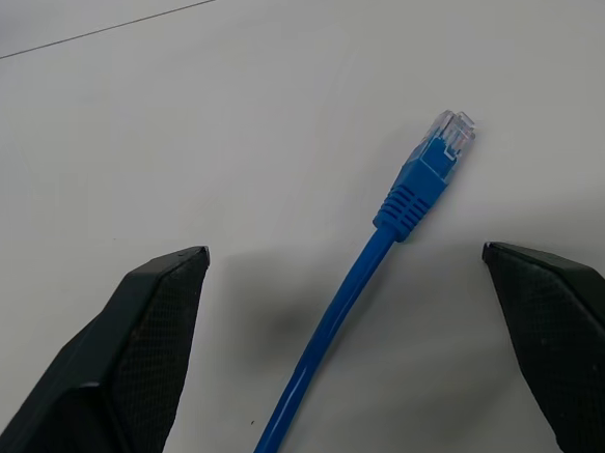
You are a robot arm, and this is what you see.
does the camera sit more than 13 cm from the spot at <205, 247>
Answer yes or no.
No
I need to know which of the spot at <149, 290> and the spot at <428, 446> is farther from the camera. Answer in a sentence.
It would be the spot at <428, 446>.
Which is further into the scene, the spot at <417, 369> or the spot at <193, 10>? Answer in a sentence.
That would be the spot at <193, 10>.
